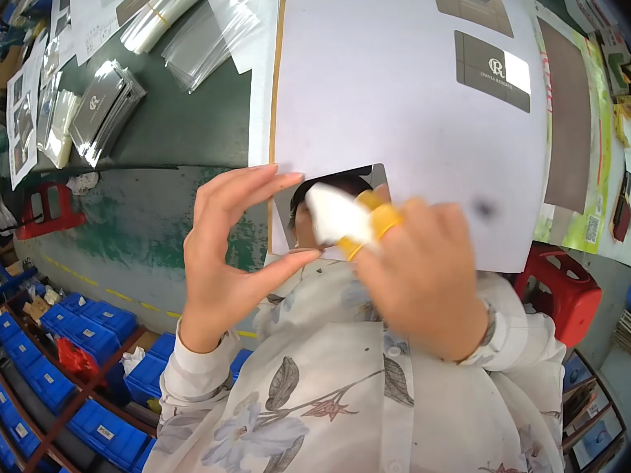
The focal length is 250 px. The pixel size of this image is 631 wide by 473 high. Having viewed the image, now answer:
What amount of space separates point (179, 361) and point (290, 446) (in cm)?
14.4

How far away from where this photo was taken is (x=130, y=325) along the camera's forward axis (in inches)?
46.09

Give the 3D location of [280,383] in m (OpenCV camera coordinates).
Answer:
(-0.028, 0.125, 0.184)

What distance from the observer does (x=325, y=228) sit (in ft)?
0.566

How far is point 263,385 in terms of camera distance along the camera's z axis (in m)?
0.191

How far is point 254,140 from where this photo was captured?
0.190m

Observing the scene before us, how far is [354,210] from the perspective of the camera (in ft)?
0.537

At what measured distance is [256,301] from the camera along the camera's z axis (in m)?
0.185

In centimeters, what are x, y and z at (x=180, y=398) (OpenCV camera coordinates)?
(-15.8, 19.2, 21.9)

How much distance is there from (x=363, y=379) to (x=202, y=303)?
0.479ft

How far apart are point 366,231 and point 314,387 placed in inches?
5.19

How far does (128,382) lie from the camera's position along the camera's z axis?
2.673 ft

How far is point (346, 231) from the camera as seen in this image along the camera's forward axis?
0.163 m

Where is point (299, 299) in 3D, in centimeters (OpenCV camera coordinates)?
(-2.1, 8.5, 33.5)

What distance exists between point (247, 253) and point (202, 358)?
0.424ft

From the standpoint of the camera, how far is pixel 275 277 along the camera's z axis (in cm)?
18.5
